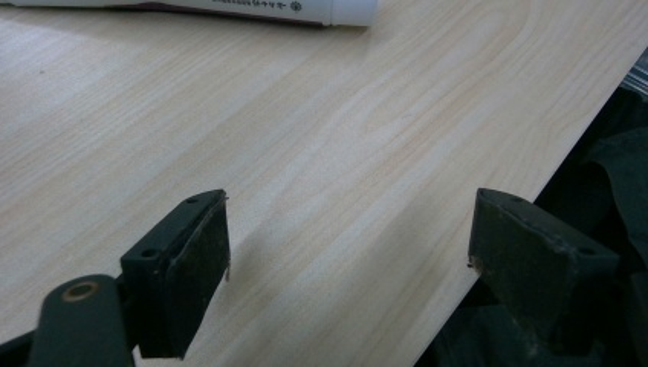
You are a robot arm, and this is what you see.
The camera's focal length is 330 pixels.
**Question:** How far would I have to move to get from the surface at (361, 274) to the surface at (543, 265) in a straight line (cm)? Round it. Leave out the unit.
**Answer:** 6

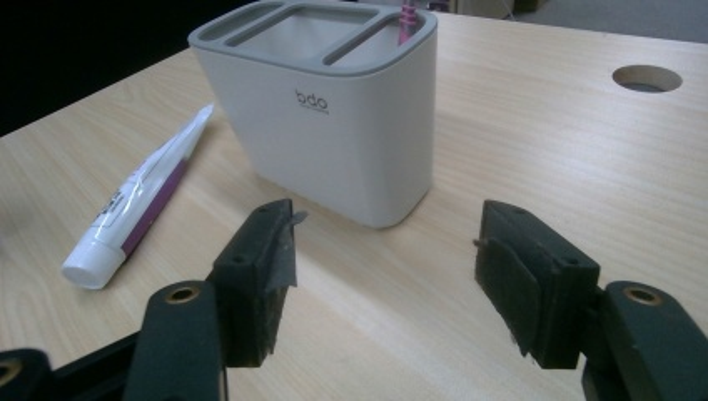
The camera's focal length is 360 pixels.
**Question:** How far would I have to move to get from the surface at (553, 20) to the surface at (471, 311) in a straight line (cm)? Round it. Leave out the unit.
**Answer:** 215

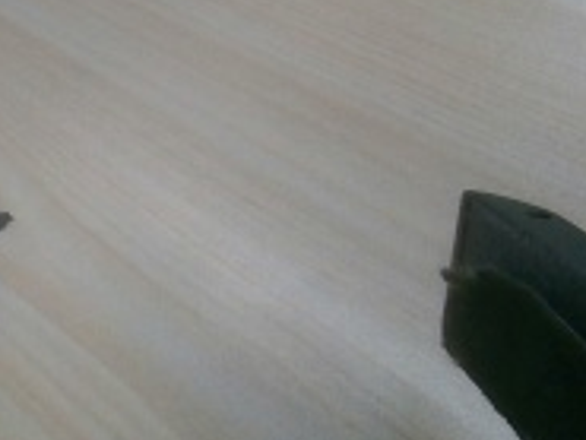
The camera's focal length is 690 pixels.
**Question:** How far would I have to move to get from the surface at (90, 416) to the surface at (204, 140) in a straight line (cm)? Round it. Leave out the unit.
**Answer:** 7

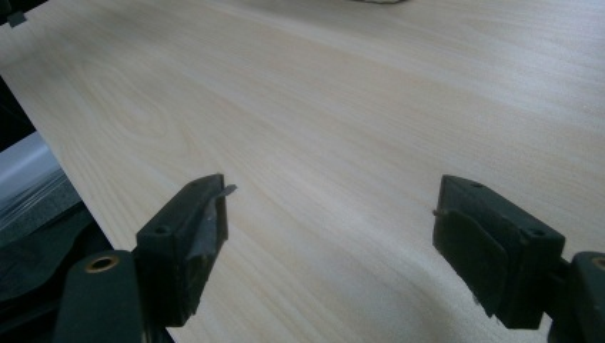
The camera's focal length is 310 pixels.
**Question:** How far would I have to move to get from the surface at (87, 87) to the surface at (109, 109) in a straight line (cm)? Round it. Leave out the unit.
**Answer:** 5

